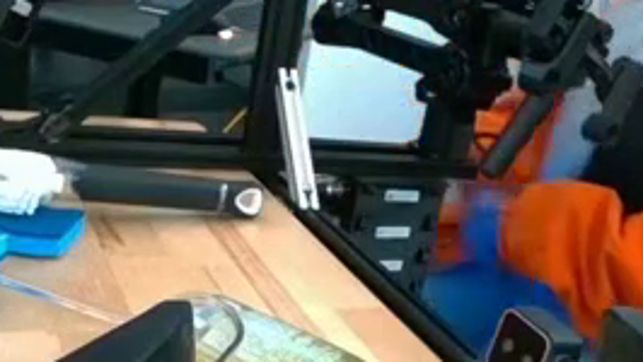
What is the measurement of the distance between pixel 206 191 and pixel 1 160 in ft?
0.57

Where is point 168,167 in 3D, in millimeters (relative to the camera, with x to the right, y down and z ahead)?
(-158, -13, 808)

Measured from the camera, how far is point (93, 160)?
76.7 centimetres

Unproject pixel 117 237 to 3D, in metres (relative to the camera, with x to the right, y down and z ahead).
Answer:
(-0.162, 0.046, 0.623)

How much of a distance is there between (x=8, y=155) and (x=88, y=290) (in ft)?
0.60

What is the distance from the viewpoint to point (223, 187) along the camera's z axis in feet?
2.35

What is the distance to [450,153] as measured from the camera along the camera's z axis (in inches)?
38.39

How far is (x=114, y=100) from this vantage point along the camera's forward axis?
831mm

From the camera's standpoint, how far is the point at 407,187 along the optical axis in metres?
0.97

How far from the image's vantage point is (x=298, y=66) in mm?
843

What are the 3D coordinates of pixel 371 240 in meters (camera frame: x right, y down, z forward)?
(0.062, 0.075, 0.978)

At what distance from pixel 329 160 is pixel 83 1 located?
68.1 cm

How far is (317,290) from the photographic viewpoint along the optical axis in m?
0.60

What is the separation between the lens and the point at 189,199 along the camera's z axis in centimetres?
70.0

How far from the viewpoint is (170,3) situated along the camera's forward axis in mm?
1485

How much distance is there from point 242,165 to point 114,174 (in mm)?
191
